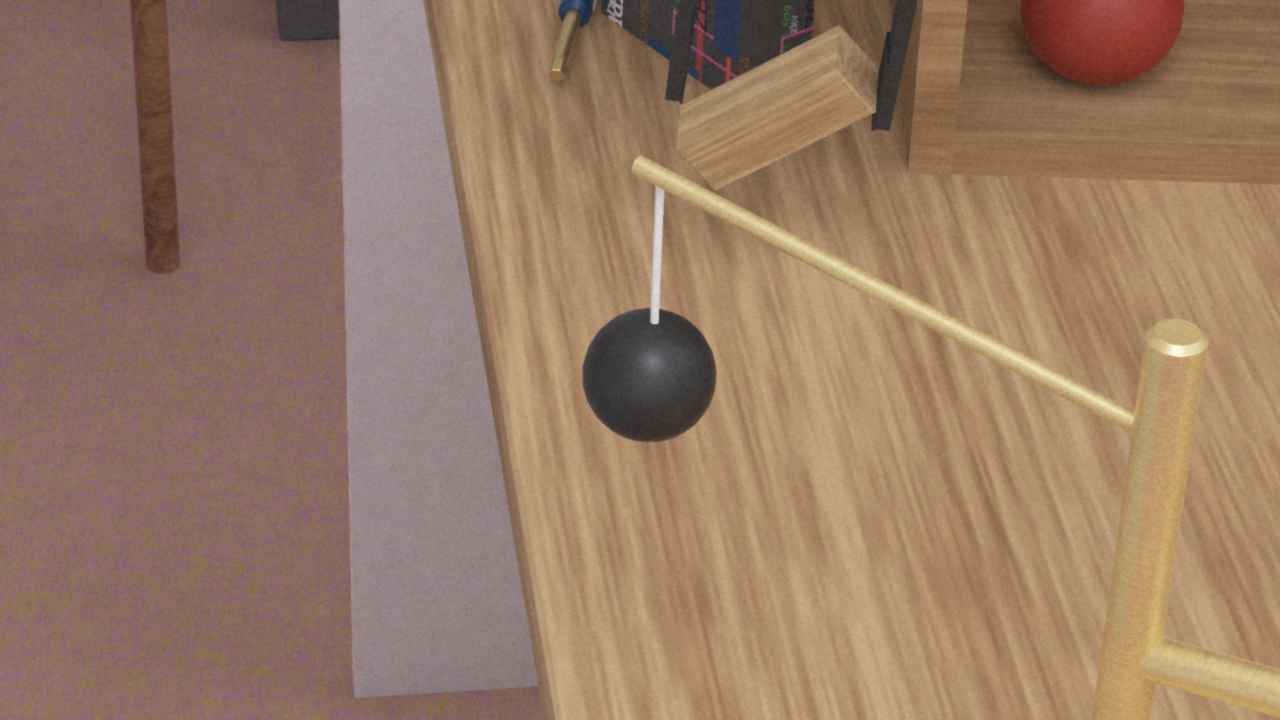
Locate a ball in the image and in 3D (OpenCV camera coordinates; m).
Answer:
(649, 375), at (0.003, 0.004, 1.021)

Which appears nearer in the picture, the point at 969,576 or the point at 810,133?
the point at 969,576

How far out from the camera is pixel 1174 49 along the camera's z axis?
146.7 centimetres

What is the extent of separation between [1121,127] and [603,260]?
0.732 feet

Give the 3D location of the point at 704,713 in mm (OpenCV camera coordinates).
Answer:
(21, 115, 1143)

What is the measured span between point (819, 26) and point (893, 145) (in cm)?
9.8

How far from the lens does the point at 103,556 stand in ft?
8.43

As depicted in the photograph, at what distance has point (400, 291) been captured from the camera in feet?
7.41

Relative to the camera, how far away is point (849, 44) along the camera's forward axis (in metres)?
1.28

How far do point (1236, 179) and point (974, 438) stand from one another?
213 millimetres

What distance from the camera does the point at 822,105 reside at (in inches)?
50.24

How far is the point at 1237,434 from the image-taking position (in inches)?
50.27

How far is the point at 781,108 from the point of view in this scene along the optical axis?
1279 millimetres

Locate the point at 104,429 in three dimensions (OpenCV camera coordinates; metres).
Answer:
(-0.411, 0.053, 2.696)

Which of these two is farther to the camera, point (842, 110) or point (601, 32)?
point (601, 32)

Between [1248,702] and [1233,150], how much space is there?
1.584ft

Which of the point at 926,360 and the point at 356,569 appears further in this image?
the point at 356,569

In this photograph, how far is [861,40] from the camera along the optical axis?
4.919 ft
